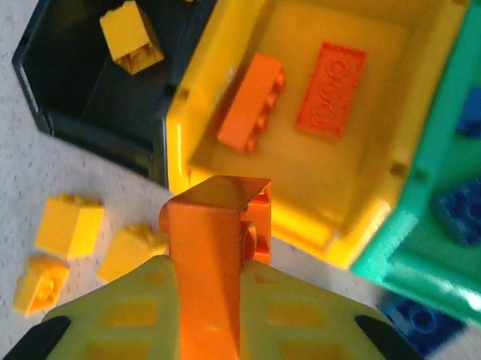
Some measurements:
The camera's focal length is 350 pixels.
Suppose the image is mirrored across its horizontal midline. Is the black container at (86,102) then left or right of centre?
Answer:
left
When the orange lego at (325,108) is dragged toward the photo's centre, which side of it trails, left or right?
Answer:
right
If the green container at (412,258) gets towed away from the middle of the image, which side goes last, left or right?
Answer:
left
